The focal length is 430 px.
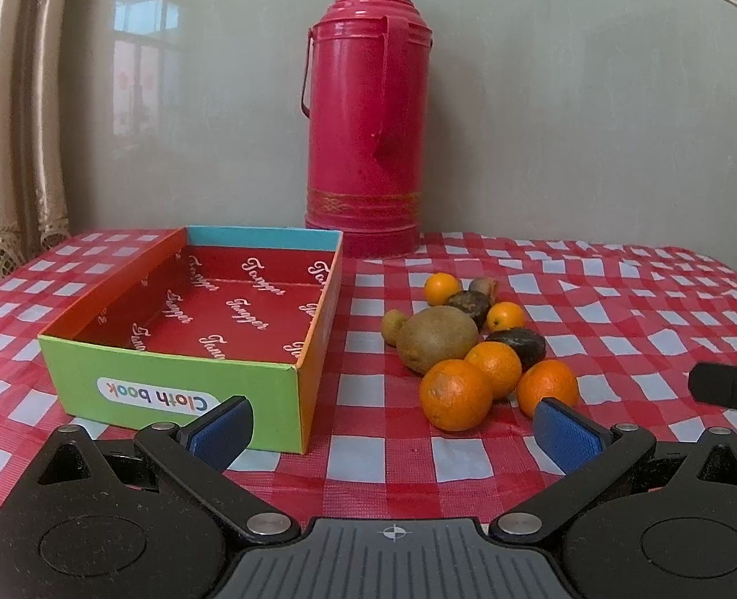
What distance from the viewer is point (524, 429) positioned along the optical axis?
239 millimetres

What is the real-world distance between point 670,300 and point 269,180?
587 millimetres

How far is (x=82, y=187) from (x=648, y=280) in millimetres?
922

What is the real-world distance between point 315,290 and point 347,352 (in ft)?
0.364

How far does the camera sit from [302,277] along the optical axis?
1.397ft

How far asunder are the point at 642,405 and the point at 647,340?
0.117 metres

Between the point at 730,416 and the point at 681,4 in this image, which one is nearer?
the point at 730,416

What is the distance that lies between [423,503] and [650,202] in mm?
689

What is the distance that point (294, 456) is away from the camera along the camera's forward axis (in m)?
0.218

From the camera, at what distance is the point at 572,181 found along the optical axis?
2.018ft

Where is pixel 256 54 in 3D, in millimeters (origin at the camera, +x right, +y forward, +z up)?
(-174, 554, 369)

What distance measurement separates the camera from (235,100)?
583 millimetres

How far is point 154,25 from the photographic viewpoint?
0.528m

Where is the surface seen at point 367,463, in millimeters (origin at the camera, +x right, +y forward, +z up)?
(-2, 216, -87)

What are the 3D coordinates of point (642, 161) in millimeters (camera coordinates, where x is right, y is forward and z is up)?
(463, 593, 238)

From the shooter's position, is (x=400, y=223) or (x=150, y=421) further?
(x=400, y=223)

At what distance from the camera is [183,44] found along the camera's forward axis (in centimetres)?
54.4

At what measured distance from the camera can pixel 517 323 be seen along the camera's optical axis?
0.328 m

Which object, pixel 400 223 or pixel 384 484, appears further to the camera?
pixel 400 223

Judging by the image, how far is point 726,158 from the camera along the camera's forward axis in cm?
57.4

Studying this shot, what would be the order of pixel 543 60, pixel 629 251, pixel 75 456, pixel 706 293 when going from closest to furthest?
1. pixel 75 456
2. pixel 706 293
3. pixel 543 60
4. pixel 629 251

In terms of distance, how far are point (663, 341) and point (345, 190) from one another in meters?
0.378

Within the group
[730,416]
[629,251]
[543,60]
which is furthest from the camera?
[629,251]
